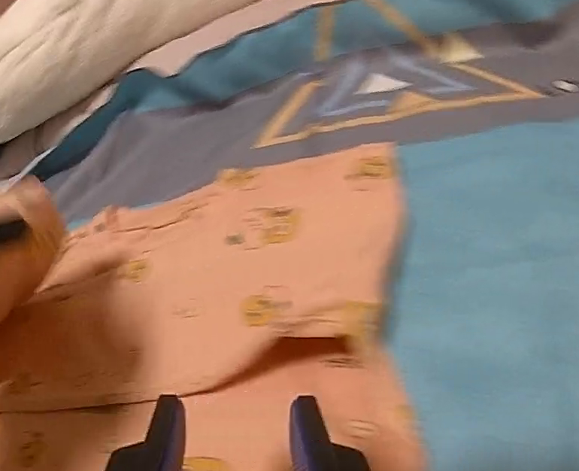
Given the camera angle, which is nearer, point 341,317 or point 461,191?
point 341,317

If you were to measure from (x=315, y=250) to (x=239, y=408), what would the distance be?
0.102 metres

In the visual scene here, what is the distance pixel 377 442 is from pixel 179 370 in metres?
0.116

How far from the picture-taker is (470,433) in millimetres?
161

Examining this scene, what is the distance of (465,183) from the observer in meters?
0.272

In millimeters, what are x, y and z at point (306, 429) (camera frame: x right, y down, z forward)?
(5, 46, 103)

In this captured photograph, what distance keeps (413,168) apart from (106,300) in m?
0.228

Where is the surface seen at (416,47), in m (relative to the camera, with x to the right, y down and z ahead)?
(0.124, -0.181, 0.406)

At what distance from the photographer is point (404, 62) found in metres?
0.412

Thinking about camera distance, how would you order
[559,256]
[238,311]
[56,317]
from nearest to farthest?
[559,256] < [238,311] < [56,317]

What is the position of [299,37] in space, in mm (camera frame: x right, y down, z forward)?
(14, -194, 425)

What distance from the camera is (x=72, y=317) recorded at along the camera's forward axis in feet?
0.984

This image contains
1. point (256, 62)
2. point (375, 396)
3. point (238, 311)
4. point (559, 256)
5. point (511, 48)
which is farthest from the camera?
point (256, 62)

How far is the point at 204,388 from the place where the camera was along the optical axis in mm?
218

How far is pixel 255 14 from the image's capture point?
45.5cm

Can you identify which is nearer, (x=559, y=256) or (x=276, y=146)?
(x=559, y=256)

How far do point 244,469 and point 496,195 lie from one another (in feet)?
0.669

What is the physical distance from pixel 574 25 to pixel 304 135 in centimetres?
28.3

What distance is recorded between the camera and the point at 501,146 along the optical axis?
0.285m

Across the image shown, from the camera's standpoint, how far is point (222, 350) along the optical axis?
235mm

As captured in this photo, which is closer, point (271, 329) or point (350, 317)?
point (350, 317)

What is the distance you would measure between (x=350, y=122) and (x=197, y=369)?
0.235m

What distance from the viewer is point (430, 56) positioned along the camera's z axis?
1.326ft
